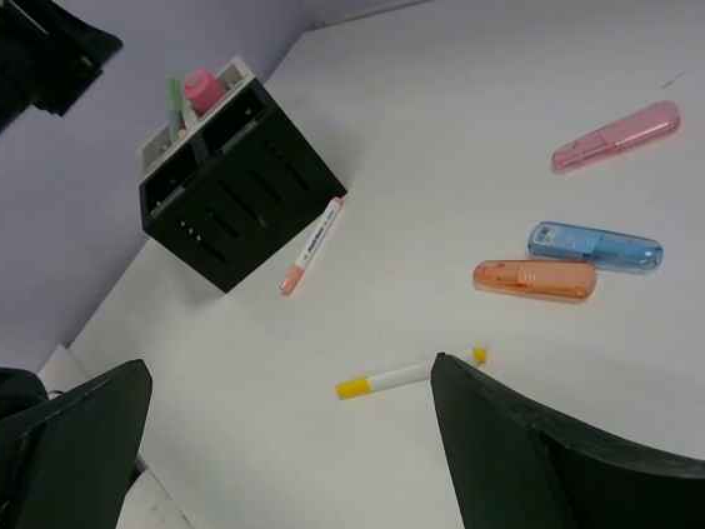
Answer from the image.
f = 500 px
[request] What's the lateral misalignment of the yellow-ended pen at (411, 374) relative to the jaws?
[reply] right 8.5 centimeters
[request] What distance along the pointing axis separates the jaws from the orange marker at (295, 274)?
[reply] 27.8 centimeters
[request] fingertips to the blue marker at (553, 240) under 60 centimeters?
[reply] yes
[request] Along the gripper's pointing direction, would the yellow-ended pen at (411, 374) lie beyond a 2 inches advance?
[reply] yes
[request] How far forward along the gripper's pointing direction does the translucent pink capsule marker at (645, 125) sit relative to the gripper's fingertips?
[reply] 25.2 centimeters
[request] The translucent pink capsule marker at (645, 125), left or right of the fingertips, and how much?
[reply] right 25.8 centimeters
